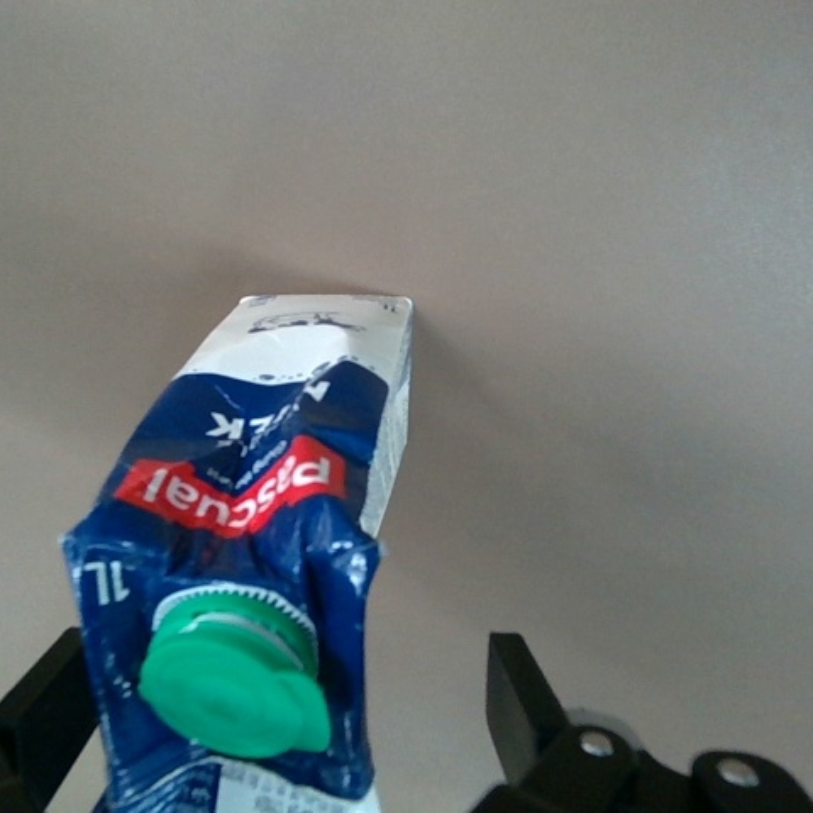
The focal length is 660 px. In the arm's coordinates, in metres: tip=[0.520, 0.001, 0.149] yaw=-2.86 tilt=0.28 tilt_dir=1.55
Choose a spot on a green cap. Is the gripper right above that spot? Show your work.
Green cap: at (229, 669)
Spot straight below the gripper: (301, 647)
Offset right in the image: about -0.005 m
Offset up in the image: about 0.037 m, ignoring height (the point only appears below the landing spot because of the viewpoint)
Image right, in the arm's axes = (cos(yaw), sin(yaw)) = (cos(-2.86), sin(-2.86)) = (-0.961, -0.278)
Image up, in the arm's axes = (-sin(yaw), cos(yaw)) = (0.278, -0.961)
Move = offset right * image right + offset up * image up = -0.005 * (-0.961, -0.278) + 0.037 * (0.278, -0.961) = (0.015, -0.034) m
New position = tip + move = (0.520, 0.001) + (0.015, -0.034) = (0.535, -0.033) m
Length of the move = sqrt(0.015^2 + (-0.034)^2) = 0.037 m
Lined up (within 0.02 m)? 0.037 >= 0.02, so no
